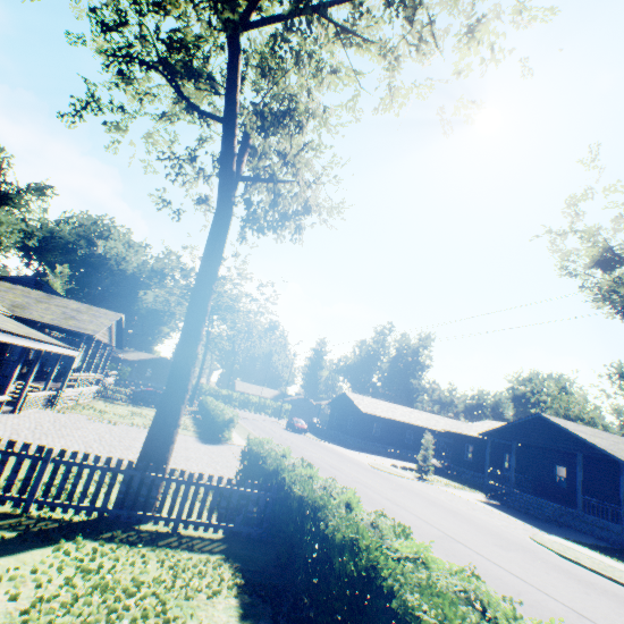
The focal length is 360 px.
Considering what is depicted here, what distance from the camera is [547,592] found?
410 inches

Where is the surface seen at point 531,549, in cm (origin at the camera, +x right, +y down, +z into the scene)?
(889, 959, 1499)

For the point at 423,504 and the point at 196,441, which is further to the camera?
the point at 196,441

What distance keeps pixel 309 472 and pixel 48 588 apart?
5674 millimetres

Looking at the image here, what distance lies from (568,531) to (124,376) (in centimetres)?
6783

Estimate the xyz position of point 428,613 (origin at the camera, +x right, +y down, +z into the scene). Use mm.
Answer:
(1229, 3166, 3948)

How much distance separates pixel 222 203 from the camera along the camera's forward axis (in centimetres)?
1042

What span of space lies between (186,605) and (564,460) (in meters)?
32.9

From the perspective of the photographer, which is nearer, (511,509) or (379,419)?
(511,509)

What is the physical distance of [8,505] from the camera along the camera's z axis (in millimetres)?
7892

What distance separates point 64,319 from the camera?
22.4 m

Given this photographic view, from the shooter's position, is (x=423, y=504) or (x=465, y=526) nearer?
(x=465, y=526)

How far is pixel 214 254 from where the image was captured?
10.2m

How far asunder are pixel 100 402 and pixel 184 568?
26812 mm

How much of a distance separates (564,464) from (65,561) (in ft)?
112

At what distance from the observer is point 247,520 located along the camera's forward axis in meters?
9.13

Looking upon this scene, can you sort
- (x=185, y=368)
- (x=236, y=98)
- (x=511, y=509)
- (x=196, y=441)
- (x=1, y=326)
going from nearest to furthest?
(x=185, y=368) < (x=236, y=98) < (x=1, y=326) < (x=196, y=441) < (x=511, y=509)

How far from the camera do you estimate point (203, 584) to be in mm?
6641

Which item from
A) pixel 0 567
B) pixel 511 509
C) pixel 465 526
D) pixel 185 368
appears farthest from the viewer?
pixel 511 509

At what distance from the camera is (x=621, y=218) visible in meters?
18.5

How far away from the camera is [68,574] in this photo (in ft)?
19.7

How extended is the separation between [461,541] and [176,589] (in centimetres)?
1134

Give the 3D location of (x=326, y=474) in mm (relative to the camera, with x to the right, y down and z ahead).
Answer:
(821, 9186, 20976)
